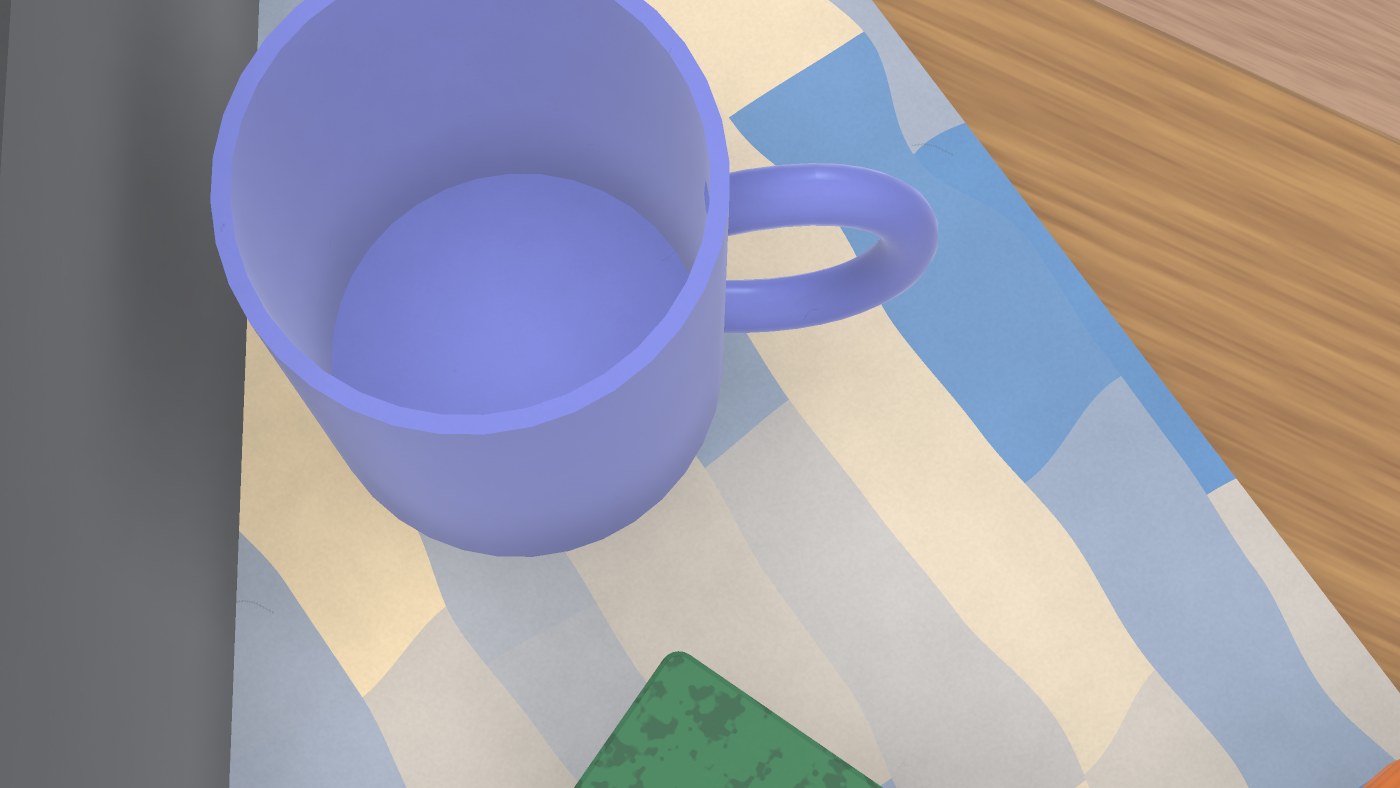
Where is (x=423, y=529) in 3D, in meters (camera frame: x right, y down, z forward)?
(-0.052, 0.026, 0.466)

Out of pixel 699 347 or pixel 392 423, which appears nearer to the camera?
pixel 392 423

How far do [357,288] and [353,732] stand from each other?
86mm

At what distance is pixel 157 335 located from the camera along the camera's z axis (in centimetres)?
40.3

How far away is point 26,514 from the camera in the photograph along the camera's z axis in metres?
0.323

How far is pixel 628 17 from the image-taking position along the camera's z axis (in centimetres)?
38.3

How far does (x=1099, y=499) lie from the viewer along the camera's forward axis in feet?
1.560

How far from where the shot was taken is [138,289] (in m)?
0.389

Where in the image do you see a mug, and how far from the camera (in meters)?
(516,253), 0.482 meters

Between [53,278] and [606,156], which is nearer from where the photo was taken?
[53,278]

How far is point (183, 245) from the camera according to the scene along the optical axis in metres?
0.424

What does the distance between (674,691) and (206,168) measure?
126mm

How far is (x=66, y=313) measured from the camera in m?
0.344

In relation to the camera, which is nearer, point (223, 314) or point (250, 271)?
point (250, 271)

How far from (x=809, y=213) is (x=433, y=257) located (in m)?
0.115

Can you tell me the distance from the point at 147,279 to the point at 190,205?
37mm

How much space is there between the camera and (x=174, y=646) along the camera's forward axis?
0.415 metres

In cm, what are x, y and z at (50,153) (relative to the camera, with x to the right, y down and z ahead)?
(-8.9, -3.3, 33.6)
